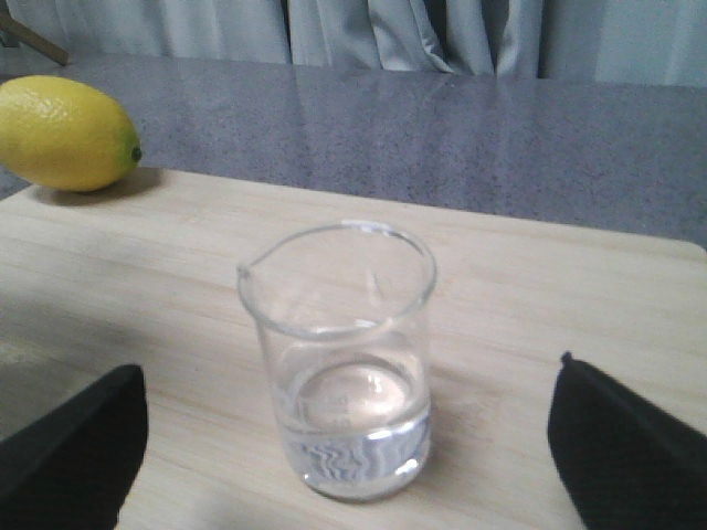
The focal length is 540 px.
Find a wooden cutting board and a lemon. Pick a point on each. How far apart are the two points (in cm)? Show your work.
Wooden cutting board: pixel (118, 275), depth: about 24.4 cm
Lemon: pixel (70, 138), depth: about 29.0 cm
Difference in the image plane: about 8.4 cm
Depth difference = 29.0 - 24.4 = 4.6 cm
Distance = sqrt(difference in the image plane^2 + depth difference^2) = sqrt(8.4^2 + 4.6^2) = 9.6 cm
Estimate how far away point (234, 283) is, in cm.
23.5
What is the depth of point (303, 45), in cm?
63.4
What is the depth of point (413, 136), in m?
0.42
